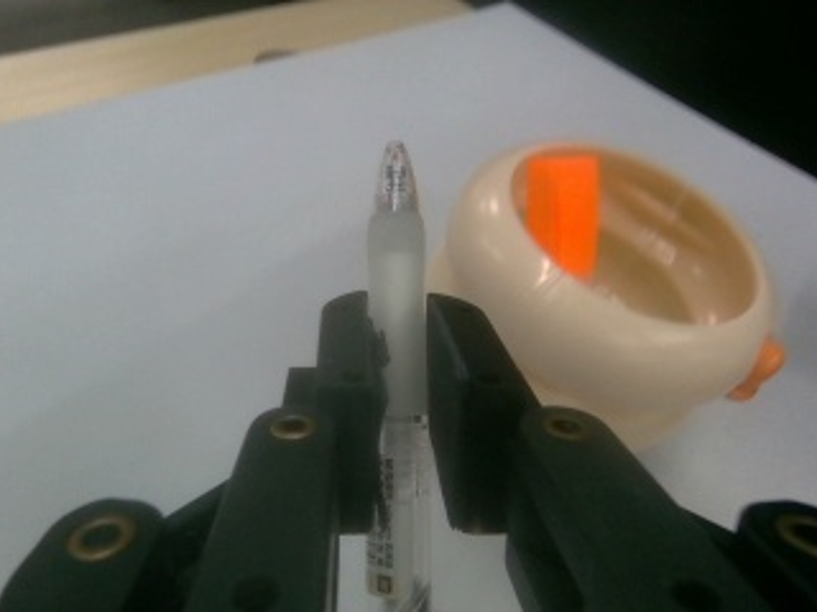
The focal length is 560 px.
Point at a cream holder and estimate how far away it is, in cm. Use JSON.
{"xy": [644, 340], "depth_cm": 14.2}
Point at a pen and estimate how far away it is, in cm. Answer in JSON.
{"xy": [399, 541], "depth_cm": 8.6}
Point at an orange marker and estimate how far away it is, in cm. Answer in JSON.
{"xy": [557, 179], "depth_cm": 18.1}
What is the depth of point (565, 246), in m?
0.180
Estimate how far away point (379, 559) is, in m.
0.087
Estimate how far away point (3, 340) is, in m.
0.212
